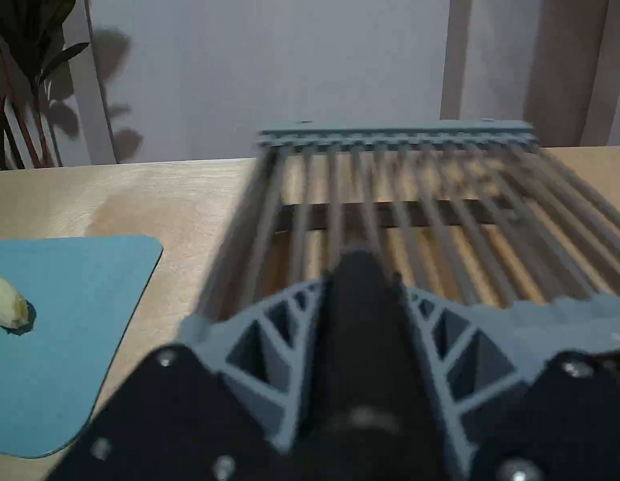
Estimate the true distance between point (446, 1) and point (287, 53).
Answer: 62.3 centimeters.
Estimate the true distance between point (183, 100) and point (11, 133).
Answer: 61.3 centimeters.
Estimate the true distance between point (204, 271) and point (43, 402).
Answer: 13.0 centimeters.
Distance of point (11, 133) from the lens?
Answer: 126.8 centimeters.
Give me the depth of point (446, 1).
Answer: 115.2 centimeters.
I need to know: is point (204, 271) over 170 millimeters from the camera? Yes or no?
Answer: Yes.
